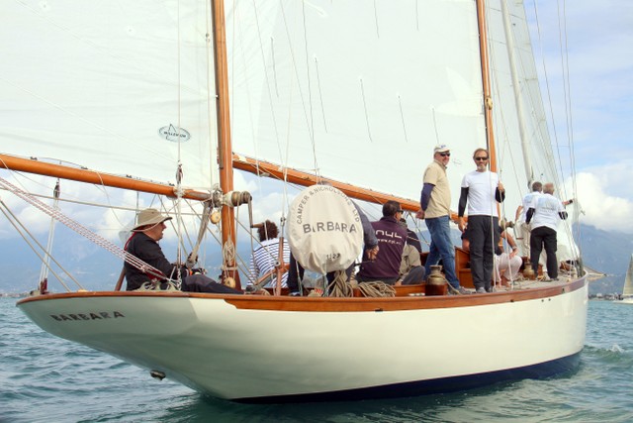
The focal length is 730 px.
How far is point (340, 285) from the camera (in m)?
6.307
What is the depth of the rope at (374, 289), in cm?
652.7
